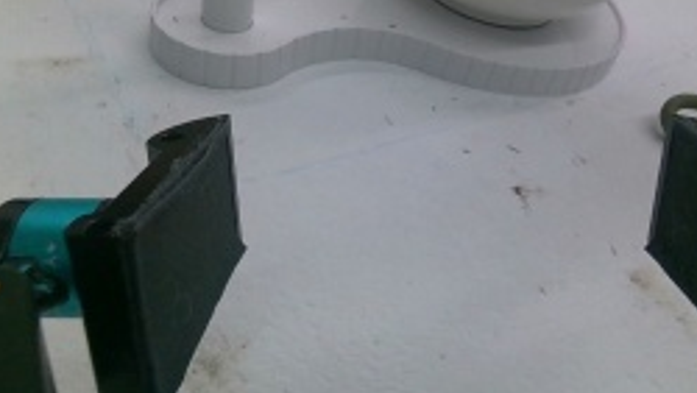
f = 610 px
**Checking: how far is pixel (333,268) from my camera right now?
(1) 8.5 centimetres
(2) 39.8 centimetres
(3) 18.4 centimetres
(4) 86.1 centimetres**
(3)

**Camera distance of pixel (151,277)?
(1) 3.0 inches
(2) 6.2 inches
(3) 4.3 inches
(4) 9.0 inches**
(1)

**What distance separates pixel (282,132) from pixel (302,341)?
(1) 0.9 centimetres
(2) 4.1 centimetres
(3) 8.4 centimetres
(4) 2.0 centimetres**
(3)

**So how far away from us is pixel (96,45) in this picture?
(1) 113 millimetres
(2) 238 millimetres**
(2)

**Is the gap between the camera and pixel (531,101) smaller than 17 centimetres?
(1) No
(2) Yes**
(1)

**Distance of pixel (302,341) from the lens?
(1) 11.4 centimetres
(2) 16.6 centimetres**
(2)

